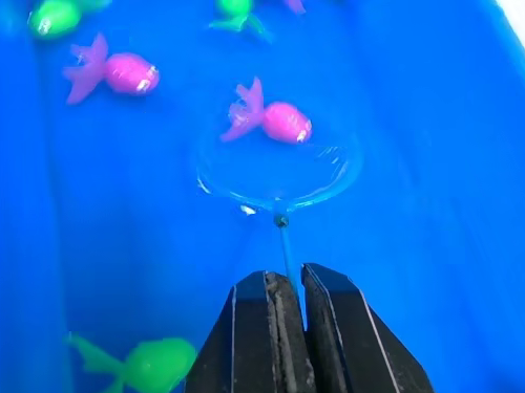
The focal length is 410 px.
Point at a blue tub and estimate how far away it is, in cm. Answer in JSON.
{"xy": [76, 225], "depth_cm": 15.4}
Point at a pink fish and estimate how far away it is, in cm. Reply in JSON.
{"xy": [127, 73], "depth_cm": 16.9}
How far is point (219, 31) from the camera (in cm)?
19.8
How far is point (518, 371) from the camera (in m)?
0.151
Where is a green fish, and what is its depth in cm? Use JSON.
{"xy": [154, 367], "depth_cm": 12.6}
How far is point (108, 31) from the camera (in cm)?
18.6
